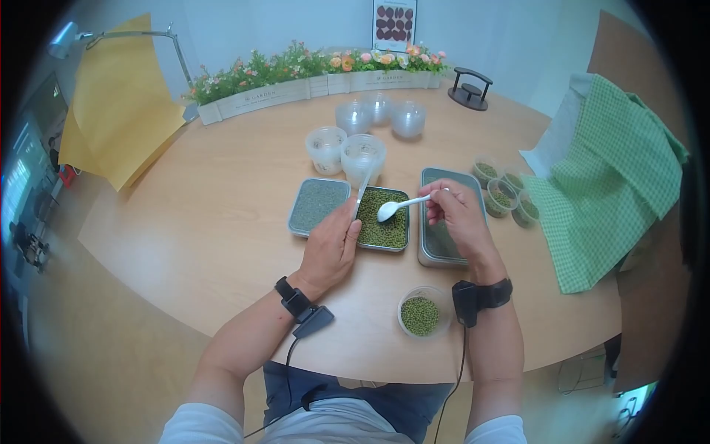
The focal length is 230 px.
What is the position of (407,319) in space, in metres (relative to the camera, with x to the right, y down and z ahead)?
(0.100, 0.178, 0.350)

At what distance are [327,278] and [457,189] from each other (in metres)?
0.23

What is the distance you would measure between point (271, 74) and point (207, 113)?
277 mm

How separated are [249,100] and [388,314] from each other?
782 mm

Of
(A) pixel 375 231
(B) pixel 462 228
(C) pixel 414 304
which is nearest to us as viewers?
(B) pixel 462 228

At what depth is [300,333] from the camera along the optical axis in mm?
322

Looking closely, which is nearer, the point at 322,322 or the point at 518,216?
the point at 322,322

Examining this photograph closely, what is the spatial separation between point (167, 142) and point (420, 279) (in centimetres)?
92.5

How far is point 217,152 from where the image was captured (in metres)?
0.58

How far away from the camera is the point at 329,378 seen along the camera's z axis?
0.47 meters

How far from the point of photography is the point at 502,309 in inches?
9.53

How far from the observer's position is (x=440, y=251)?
0.40 m

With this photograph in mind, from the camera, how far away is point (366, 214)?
1.482 ft

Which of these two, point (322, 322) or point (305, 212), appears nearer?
point (322, 322)

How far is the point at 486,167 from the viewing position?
0.52 metres

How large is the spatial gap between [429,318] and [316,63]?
30.96 inches

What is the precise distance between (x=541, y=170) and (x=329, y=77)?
0.81 metres

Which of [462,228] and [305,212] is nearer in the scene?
[462,228]

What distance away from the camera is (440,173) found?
473 millimetres

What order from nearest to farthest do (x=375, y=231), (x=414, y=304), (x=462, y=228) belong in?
(x=462, y=228), (x=414, y=304), (x=375, y=231)

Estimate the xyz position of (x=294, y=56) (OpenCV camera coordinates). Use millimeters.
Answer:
(-183, -527, 606)

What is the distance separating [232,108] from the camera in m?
0.67

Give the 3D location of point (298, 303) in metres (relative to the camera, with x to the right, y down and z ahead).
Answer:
(-0.076, 0.132, 0.318)
